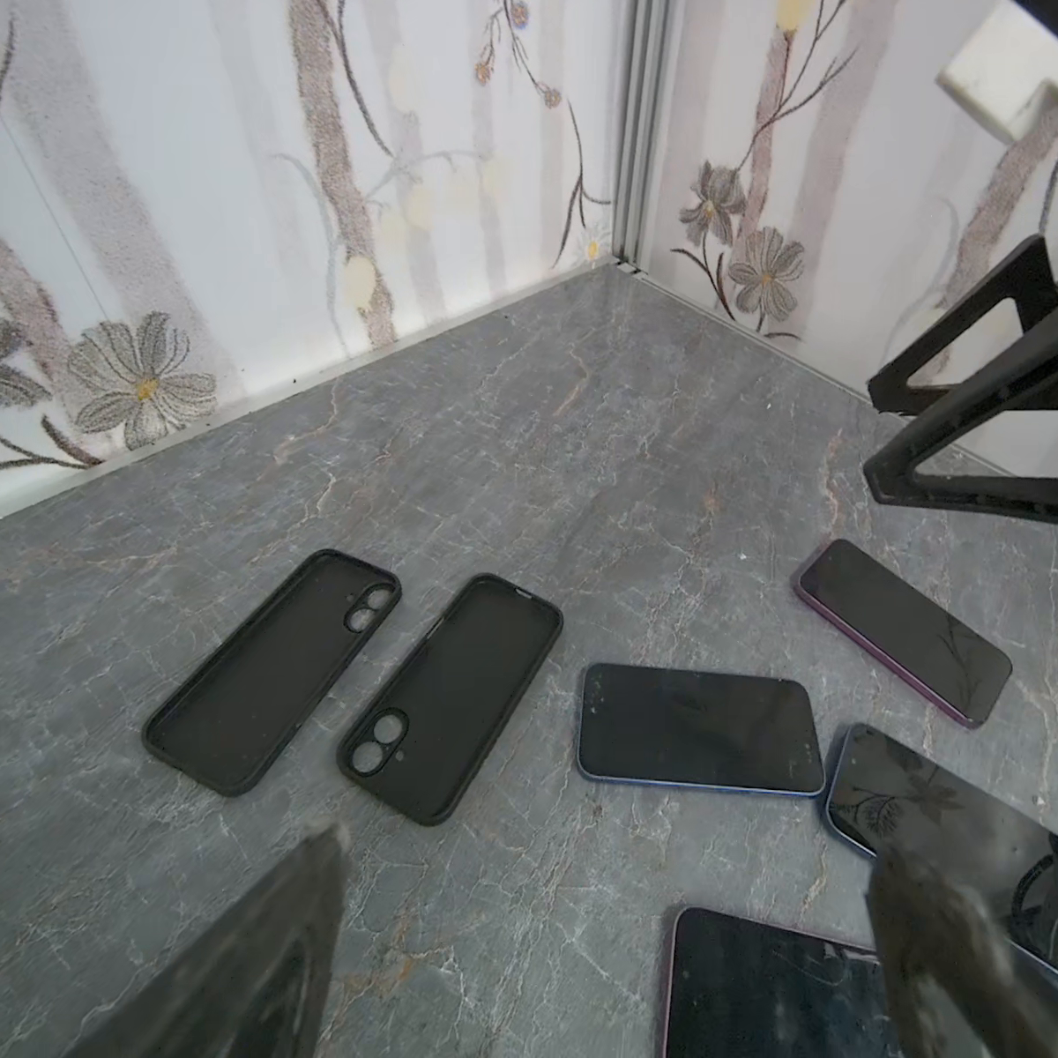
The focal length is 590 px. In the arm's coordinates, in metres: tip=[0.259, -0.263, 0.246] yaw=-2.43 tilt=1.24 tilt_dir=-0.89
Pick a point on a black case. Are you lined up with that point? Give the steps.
Black case: at (261, 681)
Spot straight below the gripper: (552, 1043)
Error right in the picture ≈ -0.185 m
Error up in the picture ≈ 0.159 m
Picture right, in the arm's axes = (cos(yaw), sin(yaw)) = (cos(-2.43), sin(-2.43)) = (-0.757, -0.653)
Picture up, in the arm's axes = (-sin(yaw), cos(yaw)) = (0.653, -0.757)
Move = error right · picture right + error up · picture up = -0.185 · (-0.757, -0.653) + 0.159 · (0.653, -0.757) = (0.244, 0.000) m
Target = tip + move = (0.259, -0.263) + (0.244, 0.000) = (0.503, -0.263) m
Length of the move = √(0.244² + 0.000²) = 0.244 m
Lined up (within 0.02 m)? 0.244 ≥ 0.02, so no
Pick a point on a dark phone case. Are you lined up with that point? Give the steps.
Dark phone case: at (331, 575)
Spot straight below the gripper: (552, 1043)
Error right in the picture ≈ -0.166 m
Error up in the picture ≈ 0.237 m
Picture right, in the arm's axes = (cos(yaw), sin(yaw)) = (cos(-2.43), sin(-2.43)) = (-0.757, -0.653)
Picture up, in the arm's axes = (-sin(yaw), cos(yaw)) = (0.653, -0.757)
Move = error right · picture right + error up · picture up = -0.166 · (-0.757, -0.653) + 0.237 · (0.653, -0.757) = (0.280, -0.071) m
Target = tip + move = (0.259, -0.263) + (0.280, -0.071) = (0.539, -0.334) m
Length of the move = √(0.280² + (-0.071)²) = 0.289 m
Lined up (within 0.02 m)? 0.289 ≥ 0.02, so no
